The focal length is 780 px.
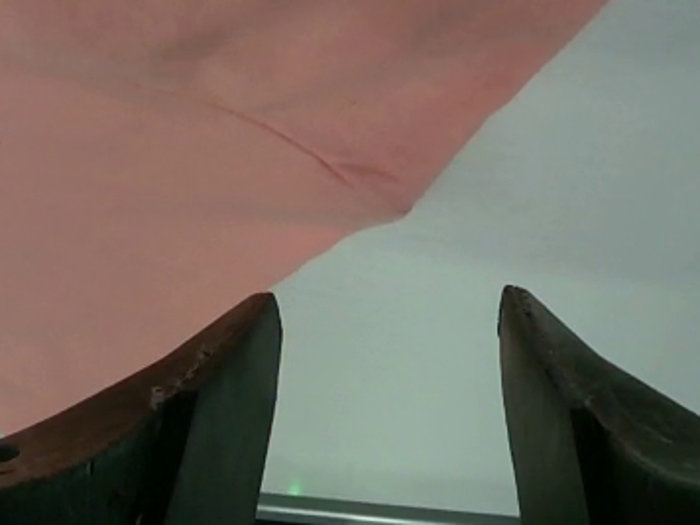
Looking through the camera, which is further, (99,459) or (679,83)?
(679,83)

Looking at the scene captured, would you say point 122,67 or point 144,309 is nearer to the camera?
point 122,67

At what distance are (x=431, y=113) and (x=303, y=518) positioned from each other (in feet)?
0.72

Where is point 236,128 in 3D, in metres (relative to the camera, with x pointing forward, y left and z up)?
(0.205, 0.029, 0.035)

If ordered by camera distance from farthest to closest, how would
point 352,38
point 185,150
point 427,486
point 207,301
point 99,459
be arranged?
point 427,486 → point 207,301 → point 185,150 → point 352,38 → point 99,459

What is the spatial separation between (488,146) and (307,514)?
0.690ft

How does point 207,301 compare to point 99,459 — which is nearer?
point 99,459

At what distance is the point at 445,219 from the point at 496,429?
0.11 meters

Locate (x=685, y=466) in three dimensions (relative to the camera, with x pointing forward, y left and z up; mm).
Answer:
(67, -29, -18)

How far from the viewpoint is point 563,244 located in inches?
9.16

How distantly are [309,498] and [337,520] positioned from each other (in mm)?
29

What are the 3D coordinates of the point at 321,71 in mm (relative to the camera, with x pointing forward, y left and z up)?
(192, 7, 48)

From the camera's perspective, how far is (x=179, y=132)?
206mm

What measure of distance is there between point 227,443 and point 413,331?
156 millimetres

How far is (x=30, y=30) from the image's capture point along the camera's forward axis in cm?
18.5

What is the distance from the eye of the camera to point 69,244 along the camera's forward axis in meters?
0.23

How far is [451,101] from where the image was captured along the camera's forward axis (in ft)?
0.65

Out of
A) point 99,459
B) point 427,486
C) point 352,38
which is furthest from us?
point 427,486

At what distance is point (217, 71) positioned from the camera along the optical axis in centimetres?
19.2

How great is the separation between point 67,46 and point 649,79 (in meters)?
0.14

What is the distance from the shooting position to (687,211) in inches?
8.77

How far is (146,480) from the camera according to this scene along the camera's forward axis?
0.08 meters

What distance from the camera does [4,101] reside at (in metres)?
0.20
